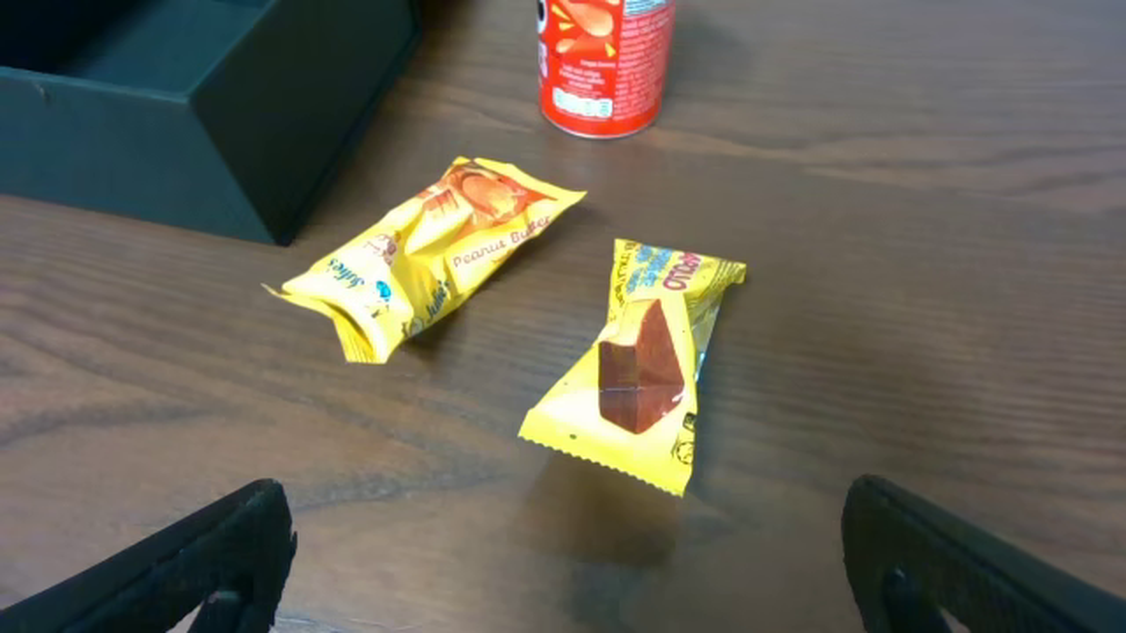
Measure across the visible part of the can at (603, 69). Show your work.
True size ≈ 6.2 cm
Endpoints: (539, 69), (665, 69)
Size in pixels = 665 − 539 = 126 px
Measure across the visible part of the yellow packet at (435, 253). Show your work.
True size ≈ 4.5 cm
Endpoints: (402, 205), (465, 298)
Size in pixels = √((465 − 402)² + (298 − 205)²) = 112 px
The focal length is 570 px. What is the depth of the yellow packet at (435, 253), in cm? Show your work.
Depth = focal length × true size / size in pixels = 570 × 4.5 / 112 = 22.9 cm
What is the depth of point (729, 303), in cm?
24.2
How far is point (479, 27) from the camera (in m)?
0.357
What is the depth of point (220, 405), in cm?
21.6
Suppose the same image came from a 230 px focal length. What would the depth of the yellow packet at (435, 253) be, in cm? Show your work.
Depth = focal length × true size / size in pixels = 230 × 4.5 / 112 = 9.2 cm
